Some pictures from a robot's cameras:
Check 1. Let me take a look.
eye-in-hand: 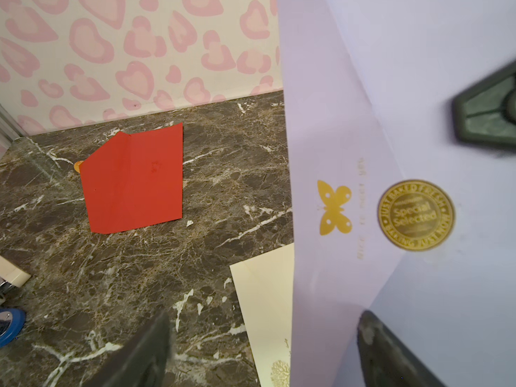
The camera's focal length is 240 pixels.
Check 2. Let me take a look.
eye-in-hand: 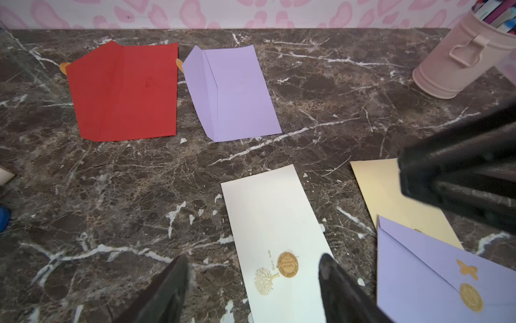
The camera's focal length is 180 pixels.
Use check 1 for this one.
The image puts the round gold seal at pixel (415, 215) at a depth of 80mm.
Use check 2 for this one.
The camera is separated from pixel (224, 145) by 276mm.
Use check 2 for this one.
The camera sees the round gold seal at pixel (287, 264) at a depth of 211mm.
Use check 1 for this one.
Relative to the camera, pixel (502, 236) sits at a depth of 74mm.
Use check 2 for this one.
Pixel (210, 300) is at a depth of 191mm.
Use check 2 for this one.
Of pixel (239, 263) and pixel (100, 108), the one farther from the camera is pixel (100, 108).
